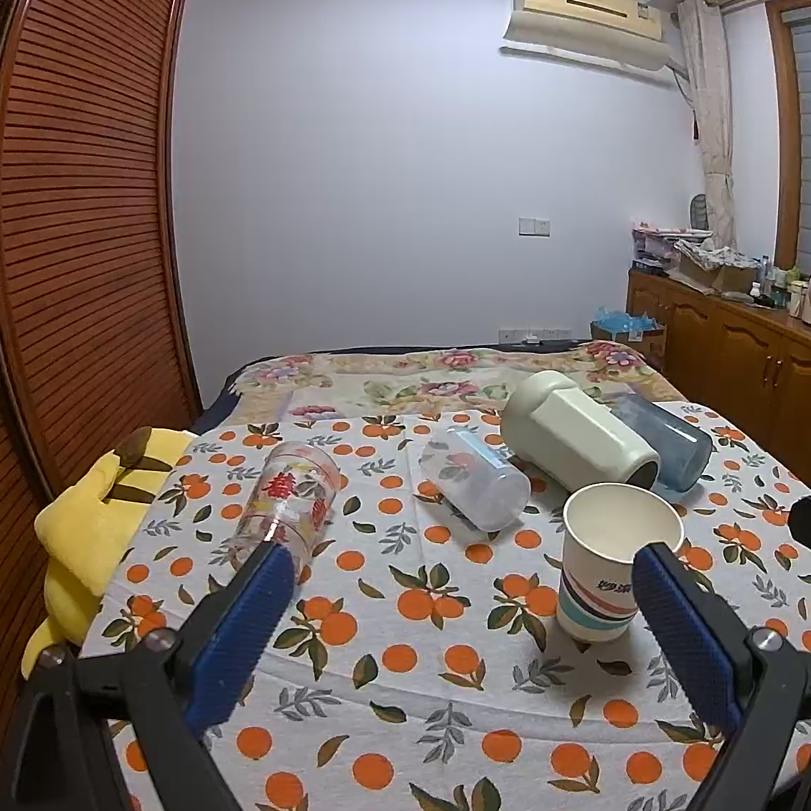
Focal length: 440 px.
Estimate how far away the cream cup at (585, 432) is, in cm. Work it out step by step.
True span ≈ 7.9 cm
Edges: (550, 477), (606, 407)
Span in pixels = √((606 − 550)² + (477 − 407)²) = 90 px
Distance = focal length × true span / span in pixels = 440 × 7.9 / 90 = 38.6 cm
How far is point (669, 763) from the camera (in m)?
0.165
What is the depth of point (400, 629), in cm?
25.5
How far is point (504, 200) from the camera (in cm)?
204.3
